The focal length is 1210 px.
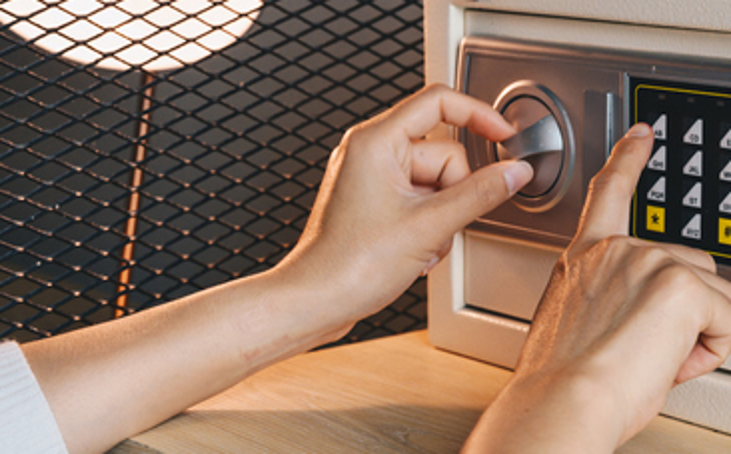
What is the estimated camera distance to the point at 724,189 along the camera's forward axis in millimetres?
646

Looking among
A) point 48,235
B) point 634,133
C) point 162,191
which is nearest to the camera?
point 634,133

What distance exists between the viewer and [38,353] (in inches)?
27.8

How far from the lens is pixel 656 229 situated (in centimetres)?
68

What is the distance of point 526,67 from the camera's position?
0.74m

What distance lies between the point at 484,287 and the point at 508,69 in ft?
0.50

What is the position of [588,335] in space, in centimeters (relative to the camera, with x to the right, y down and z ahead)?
(10, 5, 56)

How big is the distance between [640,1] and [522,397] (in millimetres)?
256

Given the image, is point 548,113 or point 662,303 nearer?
point 662,303

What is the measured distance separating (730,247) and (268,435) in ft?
0.92

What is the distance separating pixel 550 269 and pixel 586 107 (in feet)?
0.37

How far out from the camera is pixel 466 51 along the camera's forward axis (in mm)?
780

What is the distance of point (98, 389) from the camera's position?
694mm

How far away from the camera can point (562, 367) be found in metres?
0.55

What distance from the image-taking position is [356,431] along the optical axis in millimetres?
704

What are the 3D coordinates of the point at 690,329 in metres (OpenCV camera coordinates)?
(0.15, 0.05, 0.56)

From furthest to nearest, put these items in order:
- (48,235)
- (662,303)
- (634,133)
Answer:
(48,235) > (634,133) > (662,303)

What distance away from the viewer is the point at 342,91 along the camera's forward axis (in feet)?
4.05

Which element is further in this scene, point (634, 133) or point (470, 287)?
point (470, 287)

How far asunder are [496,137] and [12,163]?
32.5 inches

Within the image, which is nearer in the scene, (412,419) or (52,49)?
(412,419)

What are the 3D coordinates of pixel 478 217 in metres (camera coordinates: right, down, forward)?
(0.07, -0.01, 0.72)

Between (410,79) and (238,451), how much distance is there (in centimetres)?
49
